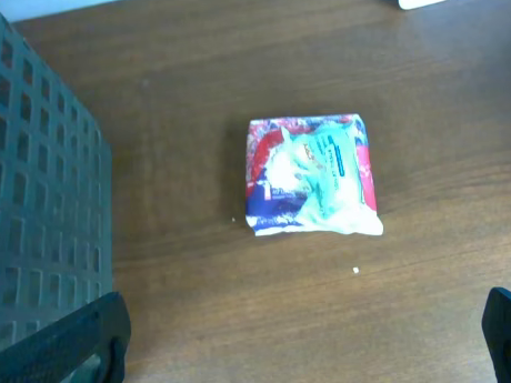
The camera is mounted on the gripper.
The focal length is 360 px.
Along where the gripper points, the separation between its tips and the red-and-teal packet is 260 mm.
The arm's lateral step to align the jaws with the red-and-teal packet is 2 mm right.
